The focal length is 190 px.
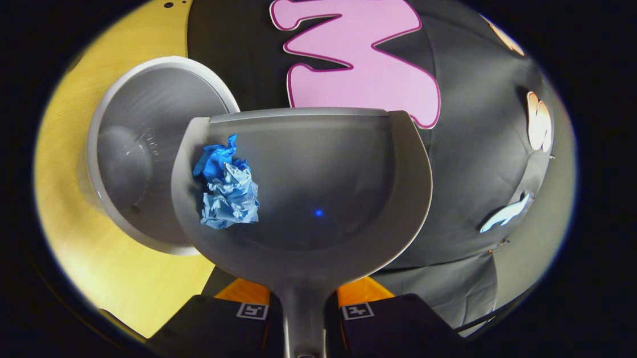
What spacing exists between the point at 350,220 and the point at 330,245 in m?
0.03

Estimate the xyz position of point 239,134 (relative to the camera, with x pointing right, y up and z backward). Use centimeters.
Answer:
(-6.9, 4.7, -15.3)

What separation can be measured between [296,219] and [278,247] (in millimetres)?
30

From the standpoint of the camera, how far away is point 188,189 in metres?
0.12

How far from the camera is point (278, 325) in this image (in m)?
0.06

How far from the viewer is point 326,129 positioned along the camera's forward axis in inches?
6.26

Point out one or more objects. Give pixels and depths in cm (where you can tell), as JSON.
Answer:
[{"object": "dustpan", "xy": [329, 190], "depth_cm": 15.6}, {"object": "blue crumpled trash", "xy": [226, 185]}]

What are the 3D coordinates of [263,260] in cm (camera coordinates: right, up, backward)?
(-3.7, -6.4, -11.5)

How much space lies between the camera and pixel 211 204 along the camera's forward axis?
0.12 metres

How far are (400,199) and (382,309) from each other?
103 millimetres

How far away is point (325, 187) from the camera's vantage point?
0.512 ft

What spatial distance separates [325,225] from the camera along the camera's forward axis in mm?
148

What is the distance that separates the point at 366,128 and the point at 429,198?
8.6 cm

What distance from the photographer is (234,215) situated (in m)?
0.12

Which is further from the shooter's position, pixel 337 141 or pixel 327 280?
pixel 337 141

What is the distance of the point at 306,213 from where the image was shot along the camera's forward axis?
0.495 ft
